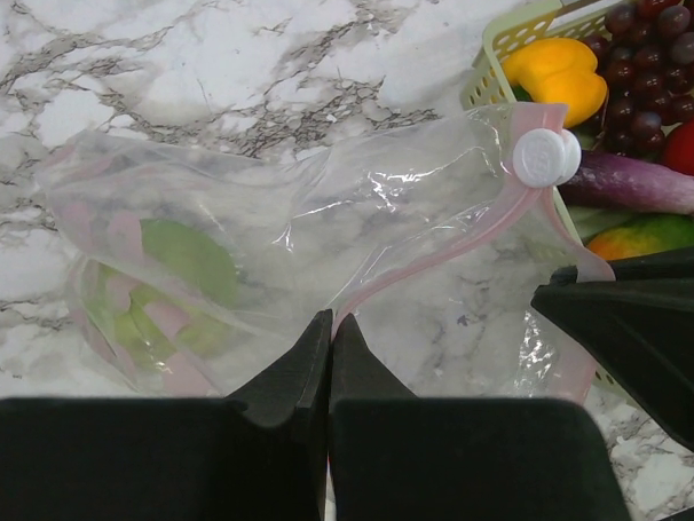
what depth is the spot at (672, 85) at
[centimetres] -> Maybe 33.1 cm.
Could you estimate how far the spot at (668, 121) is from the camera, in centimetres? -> 34.1 cm or so.
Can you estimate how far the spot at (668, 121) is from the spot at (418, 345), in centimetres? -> It's about 26.2 cm.
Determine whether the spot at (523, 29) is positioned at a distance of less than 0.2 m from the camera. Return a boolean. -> false
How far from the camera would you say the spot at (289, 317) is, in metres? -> It's about 0.349 m away.
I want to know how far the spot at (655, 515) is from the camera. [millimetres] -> Roughly 363 mm.
